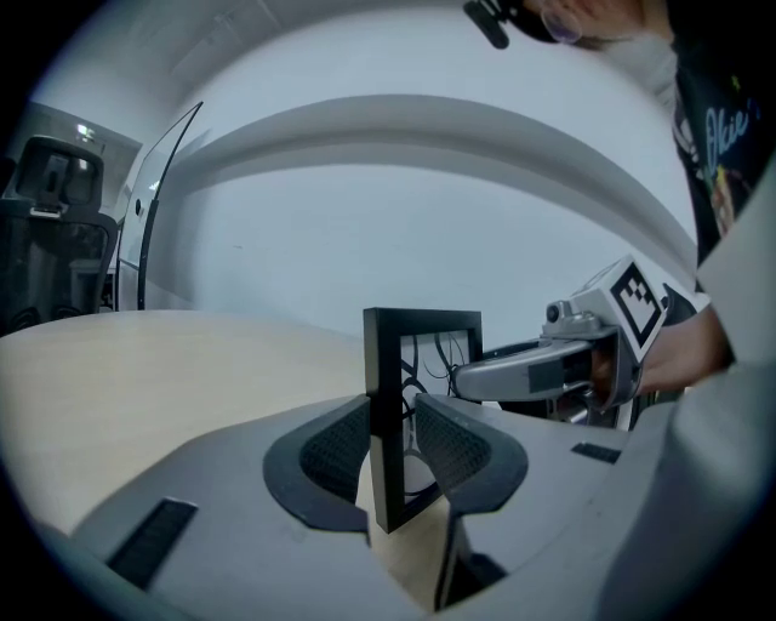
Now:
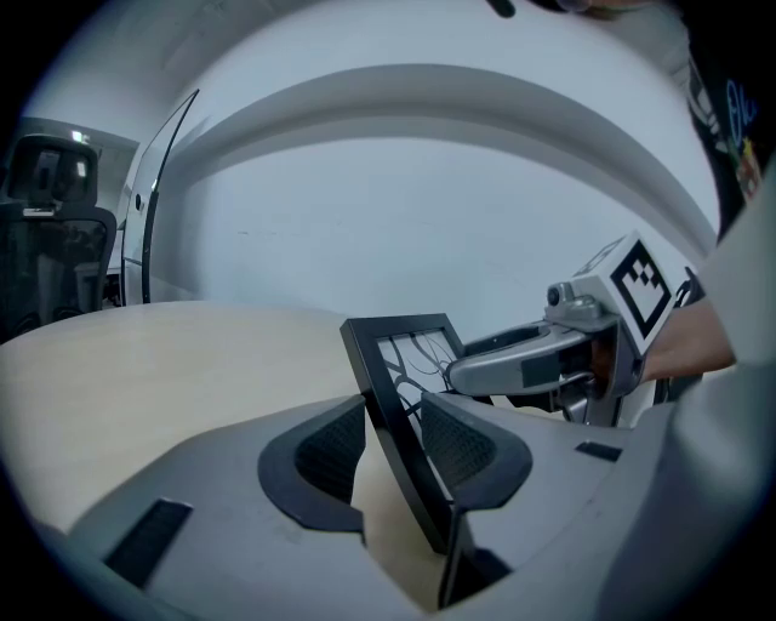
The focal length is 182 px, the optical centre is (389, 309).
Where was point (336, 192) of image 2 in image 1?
[325, 214]
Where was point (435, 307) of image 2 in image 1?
hidden
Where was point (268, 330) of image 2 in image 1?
[256, 343]
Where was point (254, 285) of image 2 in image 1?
[245, 298]
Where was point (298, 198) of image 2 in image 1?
[290, 218]
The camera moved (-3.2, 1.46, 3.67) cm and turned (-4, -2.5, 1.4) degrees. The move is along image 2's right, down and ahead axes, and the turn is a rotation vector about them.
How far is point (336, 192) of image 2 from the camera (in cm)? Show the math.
Match in image 1: (325, 214)
Lens distortion: too large to triangulate
Estimated depth ≈ 48.5 cm
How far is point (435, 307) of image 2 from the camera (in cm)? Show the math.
Match in image 1: hidden, so can't triangulate
Estimated depth ≈ 48.1 cm
